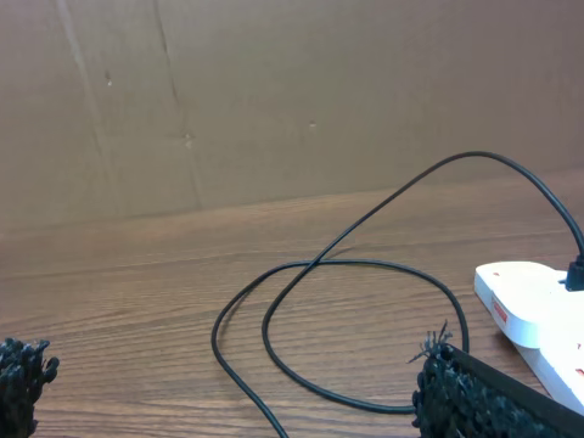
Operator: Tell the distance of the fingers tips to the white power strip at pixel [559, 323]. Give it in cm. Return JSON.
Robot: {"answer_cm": 27.2}
